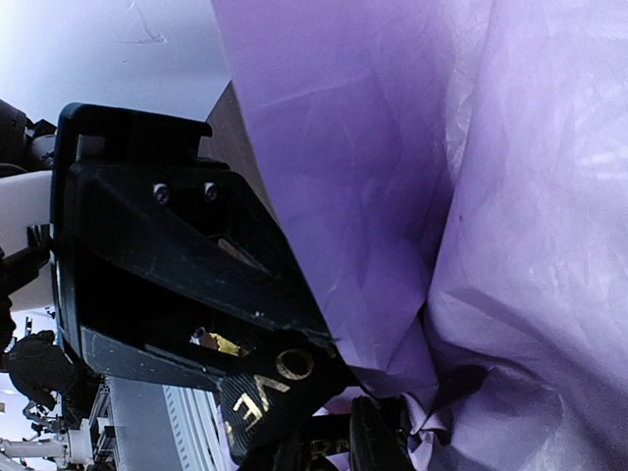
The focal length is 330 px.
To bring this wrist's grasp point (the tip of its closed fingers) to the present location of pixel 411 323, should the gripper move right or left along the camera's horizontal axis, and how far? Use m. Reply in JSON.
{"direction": "right", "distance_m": 0.023}

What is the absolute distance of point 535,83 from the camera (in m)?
0.041

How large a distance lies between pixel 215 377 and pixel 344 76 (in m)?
0.086

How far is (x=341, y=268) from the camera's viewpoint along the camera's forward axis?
0.254ft

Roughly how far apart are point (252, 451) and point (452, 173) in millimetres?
99

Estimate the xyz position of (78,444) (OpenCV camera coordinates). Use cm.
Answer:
(-71.3, 62.6, 67.0)

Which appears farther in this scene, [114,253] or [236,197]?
[236,197]

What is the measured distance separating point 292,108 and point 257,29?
2.1 centimetres

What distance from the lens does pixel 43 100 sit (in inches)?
16.44

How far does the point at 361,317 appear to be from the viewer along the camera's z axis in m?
0.078

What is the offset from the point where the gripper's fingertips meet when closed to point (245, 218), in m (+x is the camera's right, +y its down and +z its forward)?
(-0.026, -0.060, 0.019)

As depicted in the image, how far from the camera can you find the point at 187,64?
0.493m

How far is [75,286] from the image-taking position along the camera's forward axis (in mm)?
81

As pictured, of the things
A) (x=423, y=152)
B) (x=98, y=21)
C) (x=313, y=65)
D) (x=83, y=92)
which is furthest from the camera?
(x=83, y=92)

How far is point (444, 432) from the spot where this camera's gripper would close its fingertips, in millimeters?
43

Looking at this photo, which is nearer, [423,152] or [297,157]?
[297,157]

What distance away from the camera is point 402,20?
0.083 metres

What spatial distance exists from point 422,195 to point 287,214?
48 millimetres

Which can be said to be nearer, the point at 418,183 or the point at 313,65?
the point at 313,65

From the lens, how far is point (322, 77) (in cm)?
7.5

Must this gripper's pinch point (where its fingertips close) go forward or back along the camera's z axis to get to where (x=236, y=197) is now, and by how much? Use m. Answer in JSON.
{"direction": "forward", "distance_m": 0.020}

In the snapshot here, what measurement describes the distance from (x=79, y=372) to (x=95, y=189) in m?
2.944

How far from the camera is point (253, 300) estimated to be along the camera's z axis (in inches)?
2.93

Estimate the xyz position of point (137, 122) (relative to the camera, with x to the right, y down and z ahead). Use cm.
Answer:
(-6.2, -3.8, 9.9)

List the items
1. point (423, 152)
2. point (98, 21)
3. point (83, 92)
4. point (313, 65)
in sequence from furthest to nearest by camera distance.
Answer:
point (83, 92) → point (98, 21) → point (423, 152) → point (313, 65)

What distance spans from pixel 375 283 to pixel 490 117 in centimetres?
4.7

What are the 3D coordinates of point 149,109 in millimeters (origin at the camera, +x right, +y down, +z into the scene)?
(-306, -224, 521)
